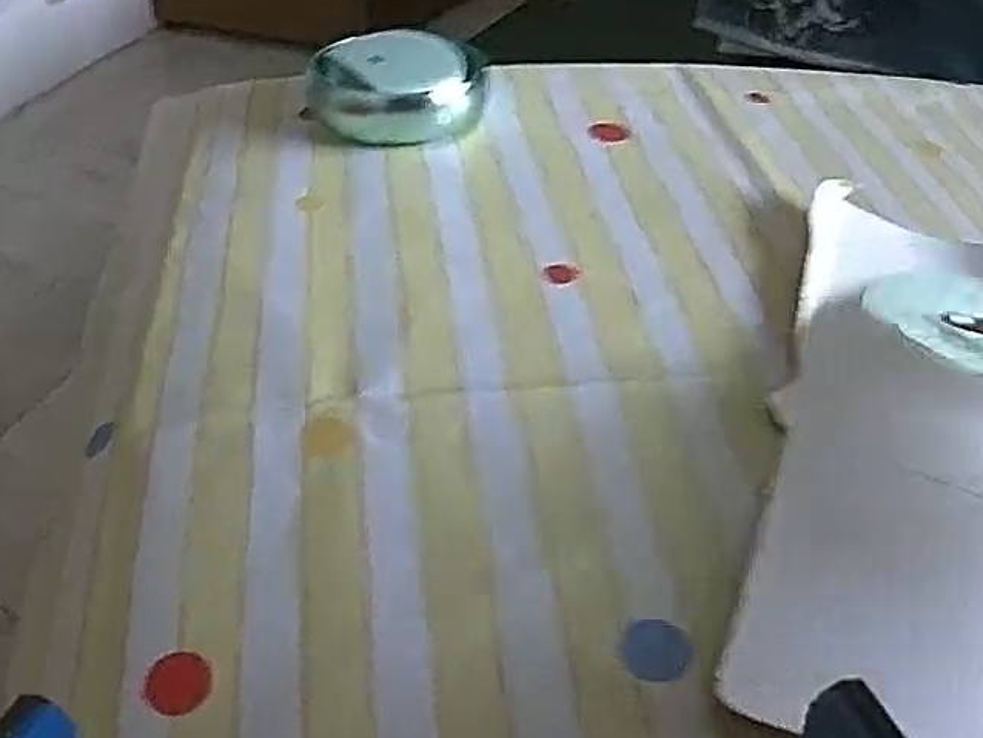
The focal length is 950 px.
I'm about to grab the round metal tin. How wide is it?
(A) 2 centimetres
(B) 11 centimetres
(C) 7 centimetres
(D) 4 centimetres
C
Depth comparison between the white paper sheet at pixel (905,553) and the striped tablecloth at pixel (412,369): which is farther?
(A) the white paper sheet
(B) the striped tablecloth
B
what depth is the round metal tin at
(A) 18 centimetres
(B) 105 centimetres
(C) 32 centimetres
(D) 58 centimetres
C
Quick check: how far is the white paper sheet from the round metal tin at pixel (396,91)?
(A) 40 centimetres
(B) 70 centimetres
(C) 23 centimetres
(D) 121 centimetres
C
